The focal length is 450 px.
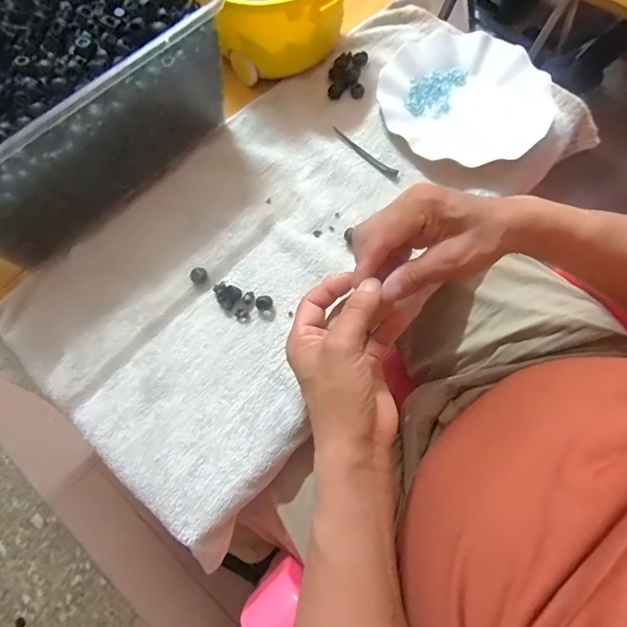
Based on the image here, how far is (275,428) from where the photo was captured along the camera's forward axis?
377 mm

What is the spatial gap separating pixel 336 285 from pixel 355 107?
0.866 ft

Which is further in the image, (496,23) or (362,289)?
(496,23)

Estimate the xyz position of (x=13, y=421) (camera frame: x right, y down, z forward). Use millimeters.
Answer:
(-590, 212, 896)

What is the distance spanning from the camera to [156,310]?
0.42 metres

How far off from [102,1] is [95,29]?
0.03 m

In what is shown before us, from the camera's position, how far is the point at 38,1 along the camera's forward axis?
1.378ft

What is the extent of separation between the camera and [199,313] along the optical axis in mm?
418

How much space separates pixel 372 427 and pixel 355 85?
1.281ft

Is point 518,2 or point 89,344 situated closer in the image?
point 89,344

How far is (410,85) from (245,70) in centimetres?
18.8

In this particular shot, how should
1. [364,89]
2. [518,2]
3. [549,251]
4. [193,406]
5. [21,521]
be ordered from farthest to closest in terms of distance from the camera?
1. [518,2]
2. [21,521]
3. [364,89]
4. [193,406]
5. [549,251]

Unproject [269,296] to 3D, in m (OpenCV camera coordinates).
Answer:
(-0.041, -0.016, 0.417)

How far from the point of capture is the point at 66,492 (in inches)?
34.21

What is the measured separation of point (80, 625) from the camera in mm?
781

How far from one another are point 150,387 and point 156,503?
96mm

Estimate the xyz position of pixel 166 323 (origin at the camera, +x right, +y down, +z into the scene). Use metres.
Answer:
(-0.135, 0.009, 0.417)

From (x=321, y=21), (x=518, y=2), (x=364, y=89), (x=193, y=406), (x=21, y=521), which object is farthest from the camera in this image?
(x=518, y=2)

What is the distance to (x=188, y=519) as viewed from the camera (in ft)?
1.16

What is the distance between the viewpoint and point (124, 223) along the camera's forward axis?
485 millimetres

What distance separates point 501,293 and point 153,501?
15.09 inches

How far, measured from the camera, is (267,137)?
0.49 m

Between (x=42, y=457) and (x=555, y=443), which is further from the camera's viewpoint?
(x=42, y=457)
